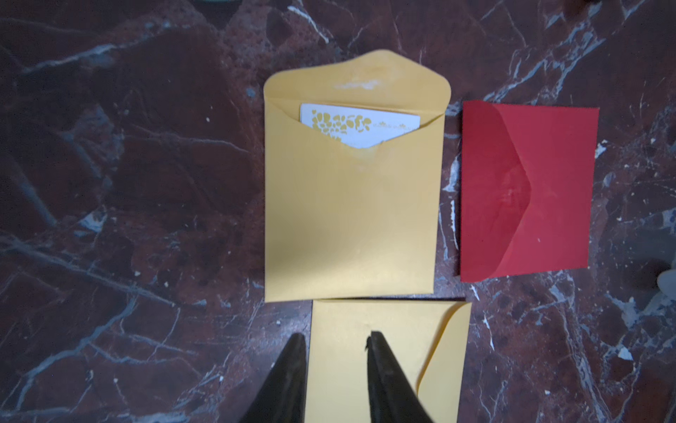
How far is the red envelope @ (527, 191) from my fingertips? 6.4 in
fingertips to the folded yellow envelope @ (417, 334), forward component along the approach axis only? 1.8 in
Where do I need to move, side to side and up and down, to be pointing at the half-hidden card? right: 0.5 in; up: 2.6 in
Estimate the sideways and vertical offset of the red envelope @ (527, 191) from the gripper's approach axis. right: 5.2 in; up: 1.0 in
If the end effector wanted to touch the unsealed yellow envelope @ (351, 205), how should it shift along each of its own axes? right: 0.4 in; up: 1.0 in; forward: 2.7 in
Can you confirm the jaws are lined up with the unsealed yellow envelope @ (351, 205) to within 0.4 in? no
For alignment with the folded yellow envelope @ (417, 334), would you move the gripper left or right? right
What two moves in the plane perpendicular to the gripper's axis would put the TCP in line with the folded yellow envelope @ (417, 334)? right: 2.2 in; down: 2.2 in
